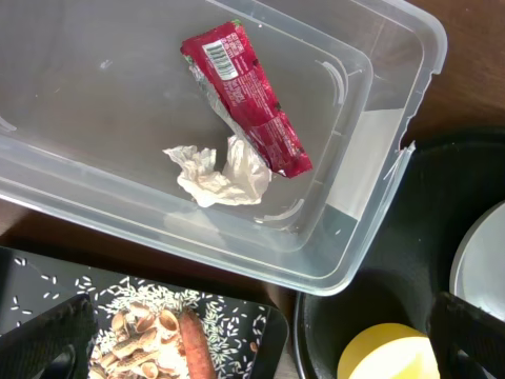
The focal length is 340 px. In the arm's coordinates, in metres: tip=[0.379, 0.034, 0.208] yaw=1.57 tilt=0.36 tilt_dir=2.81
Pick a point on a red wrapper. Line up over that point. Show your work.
Red wrapper: pixel (218, 52)
Spot straight below the gripper: (236, 205)
Gap right in the picture: about -0.014 m
Gap up in the picture: about 0.121 m
Picture right, in the arm's axes = (cos(yaw), sin(yaw)) = (cos(1.57), sin(1.57)) = (0.001, 1.000)
Picture up, in the arm's axes = (-sin(yaw), cos(yaw)) = (-1.000, 0.001)
Move = gap right * picture right + gap up * picture up = -0.014 * (0.001, 1.000) + 0.121 * (-1.000, 0.001) = (-0.121, -0.014) m
Goal = tip + move = (0.379, 0.034) + (-0.121, -0.014) = (0.258, 0.020) m
Length of the move = sqrt((-0.121)^2 + (-0.014)^2) = 0.122 m
Lined up before moving (within 0.02 m)? 0.122 >= 0.02, so no
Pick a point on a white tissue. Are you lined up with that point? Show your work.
White tissue: pixel (233, 187)
Spot straight below the gripper: (236, 205)
Gap right in the picture: about -0.002 m
Gap up in the picture: about 0.014 m
Picture right, in the arm's axes = (cos(yaw), sin(yaw)) = (cos(1.57), sin(1.57)) = (0.001, 1.000)
Picture up, in the arm's axes = (-sin(yaw), cos(yaw)) = (-1.000, 0.001)
Move = gap right * picture right + gap up * picture up = -0.002 * (0.001, 1.000) + 0.014 * (-1.000, 0.001) = (-0.014, -0.002) m
Goal = tip + move = (0.379, 0.034) + (-0.014, -0.002) = (0.365, 0.032) m
Length of the move = sqrt((-0.014)^2 + (-0.002)^2) = 0.014 m
Lined up (within 0.02 m)? 0.014 < 0.02, so yes
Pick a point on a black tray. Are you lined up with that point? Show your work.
Black tray: pixel (470, 170)
Spot straight below the gripper: (236, 205)
Gap right in the picture: about 0.232 m
Gap up in the picture: about 0.027 m
Picture right, in the arm's axes = (cos(yaw), sin(yaw)) = (cos(1.57), sin(1.57)) = (0.001, 1.000)
Picture up, in the arm's axes = (-sin(yaw), cos(yaw)) = (-1.000, 0.001)
Move = gap right * picture right + gap up * picture up = 0.232 * (0.001, 1.000) + 0.027 * (-1.000, 0.001) = (-0.027, 0.232) m
Goal = tip + move = (0.379, 0.034) + (-0.027, 0.232) = (0.352, 0.266) m
Length of the move = sqrt((-0.027)^2 + 0.232^2) = 0.234 m
Lined up (within 0.02 m)? 0.234 >= 0.02, so no
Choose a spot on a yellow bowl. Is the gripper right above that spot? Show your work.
Yellow bowl: pixel (388, 352)
Spot straight below the gripper: (236, 205)
Gap right in the picture: about 0.135 m
Gap up in the picture: about -0.133 m
Picture right, in the arm's axes = (cos(yaw), sin(yaw)) = (cos(1.57), sin(1.57)) = (0.001, 1.000)
Picture up, in the arm's axes = (-sin(yaw), cos(yaw)) = (-1.000, 0.001)
Move = gap right * picture right + gap up * picture up = 0.135 * (0.001, 1.000) + (-0.133) * (-1.000, 0.001) = (0.133, 0.135) m
Goal = tip + move = (0.379, 0.034) + (0.133, 0.135) = (0.512, 0.169) m
Length of the move = sqrt(0.133^2 + 0.135^2) = 0.190 m
Lined up (within 0.02 m)? 0.190 >= 0.02, so no
